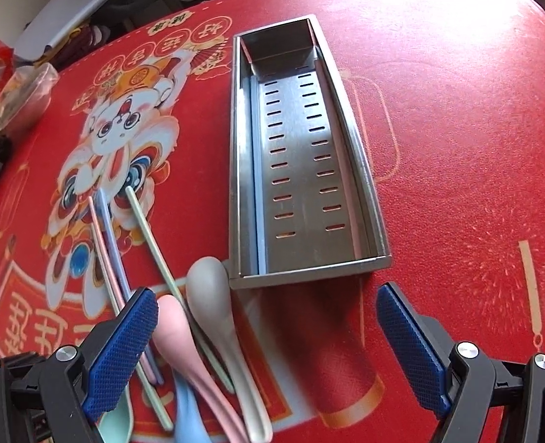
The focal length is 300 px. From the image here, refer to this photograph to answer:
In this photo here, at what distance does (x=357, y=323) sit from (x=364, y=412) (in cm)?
6.2

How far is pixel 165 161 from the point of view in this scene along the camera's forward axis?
0.973 ft

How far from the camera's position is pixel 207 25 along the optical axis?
0.411 meters

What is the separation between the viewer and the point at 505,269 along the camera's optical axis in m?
0.168

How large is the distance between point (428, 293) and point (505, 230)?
0.270ft

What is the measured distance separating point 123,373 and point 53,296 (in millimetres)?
278

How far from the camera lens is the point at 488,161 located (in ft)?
0.665

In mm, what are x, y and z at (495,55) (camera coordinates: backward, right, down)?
(-242, 268, -193)

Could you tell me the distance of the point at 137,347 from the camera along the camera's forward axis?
93 mm

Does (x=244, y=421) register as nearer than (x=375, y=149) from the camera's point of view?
Yes

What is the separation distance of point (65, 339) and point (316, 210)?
28.4 centimetres

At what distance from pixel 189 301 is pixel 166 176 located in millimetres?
137

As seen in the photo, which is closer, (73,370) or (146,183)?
(73,370)

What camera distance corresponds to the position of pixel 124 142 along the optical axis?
0.334 metres

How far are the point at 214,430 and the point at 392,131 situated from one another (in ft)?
0.916

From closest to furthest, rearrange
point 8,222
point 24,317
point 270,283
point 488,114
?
point 270,283 → point 488,114 → point 24,317 → point 8,222

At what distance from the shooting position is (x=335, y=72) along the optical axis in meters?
0.230

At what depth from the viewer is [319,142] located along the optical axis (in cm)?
25.4

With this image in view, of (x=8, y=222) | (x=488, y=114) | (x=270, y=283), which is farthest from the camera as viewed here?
(x=8, y=222)

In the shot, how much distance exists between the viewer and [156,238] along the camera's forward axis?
0.259m

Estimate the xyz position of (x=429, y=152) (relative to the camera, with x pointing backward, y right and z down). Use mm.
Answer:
(-222, 131, -56)

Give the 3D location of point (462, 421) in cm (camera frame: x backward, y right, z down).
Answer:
(-4.7, 4.4, 4.6)

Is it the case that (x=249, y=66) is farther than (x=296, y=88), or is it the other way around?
(x=249, y=66)
